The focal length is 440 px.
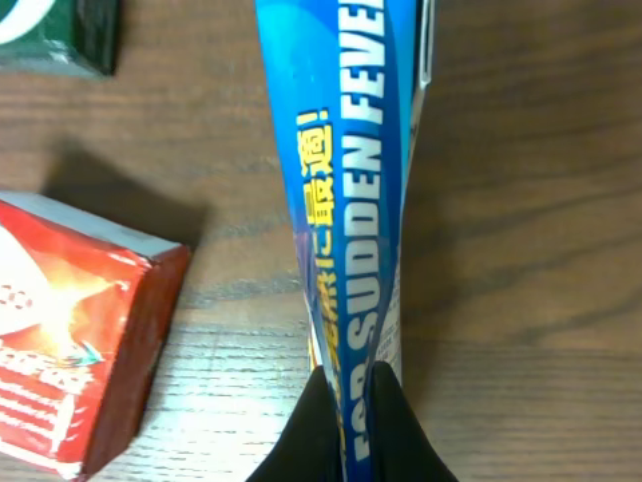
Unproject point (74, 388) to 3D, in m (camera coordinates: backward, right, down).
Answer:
(-0.147, -0.080, 0.048)

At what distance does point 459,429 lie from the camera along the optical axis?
0.163 metres

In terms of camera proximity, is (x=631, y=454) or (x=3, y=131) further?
(x=3, y=131)

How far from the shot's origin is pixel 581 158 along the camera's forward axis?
151 millimetres

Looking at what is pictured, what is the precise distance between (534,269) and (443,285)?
34mm

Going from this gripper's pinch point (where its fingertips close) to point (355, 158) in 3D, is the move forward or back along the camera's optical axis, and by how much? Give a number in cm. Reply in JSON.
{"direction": "back", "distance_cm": 2.0}

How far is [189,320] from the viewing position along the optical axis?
17.8cm

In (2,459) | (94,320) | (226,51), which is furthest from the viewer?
(2,459)

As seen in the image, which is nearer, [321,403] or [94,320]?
[321,403]

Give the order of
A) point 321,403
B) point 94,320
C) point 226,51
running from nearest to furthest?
point 321,403 → point 94,320 → point 226,51

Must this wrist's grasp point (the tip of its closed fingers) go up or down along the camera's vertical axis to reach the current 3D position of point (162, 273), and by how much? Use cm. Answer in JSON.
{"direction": "up", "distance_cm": 2.3}

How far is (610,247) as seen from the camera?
15.0 centimetres

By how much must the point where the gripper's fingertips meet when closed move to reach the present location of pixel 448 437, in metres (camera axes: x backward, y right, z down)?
(-0.069, 0.042, 0.041)

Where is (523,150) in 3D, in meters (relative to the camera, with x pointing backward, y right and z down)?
(-0.154, 0.075, -0.033)

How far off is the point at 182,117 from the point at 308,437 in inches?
5.71

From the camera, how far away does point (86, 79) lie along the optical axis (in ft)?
0.593

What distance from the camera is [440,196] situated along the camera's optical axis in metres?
0.160

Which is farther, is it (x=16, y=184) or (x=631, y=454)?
(x=16, y=184)

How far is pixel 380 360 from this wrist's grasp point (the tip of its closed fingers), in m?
0.012

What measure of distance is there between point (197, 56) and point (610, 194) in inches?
6.49

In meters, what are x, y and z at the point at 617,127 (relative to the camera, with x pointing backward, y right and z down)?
(-0.148, 0.107, -0.041)

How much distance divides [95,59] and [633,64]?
0.197 meters

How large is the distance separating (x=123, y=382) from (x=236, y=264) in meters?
0.057

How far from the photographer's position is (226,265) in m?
0.175

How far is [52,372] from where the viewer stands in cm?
14.7

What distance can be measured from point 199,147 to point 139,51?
0.150 feet

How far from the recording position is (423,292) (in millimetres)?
162
